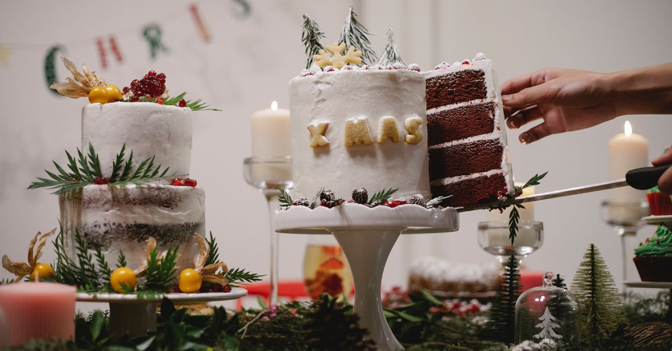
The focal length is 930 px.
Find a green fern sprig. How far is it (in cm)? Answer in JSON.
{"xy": [93, 171], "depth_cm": 110.3}
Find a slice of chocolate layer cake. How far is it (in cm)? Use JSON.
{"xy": [466, 133], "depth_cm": 121.8}
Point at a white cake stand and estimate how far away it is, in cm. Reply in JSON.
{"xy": [147, 309], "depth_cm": 109.7}
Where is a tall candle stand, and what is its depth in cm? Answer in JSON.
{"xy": [271, 190], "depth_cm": 152.8}
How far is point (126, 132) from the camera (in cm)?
110.1
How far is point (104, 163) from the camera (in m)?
1.101
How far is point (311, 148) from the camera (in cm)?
116.0
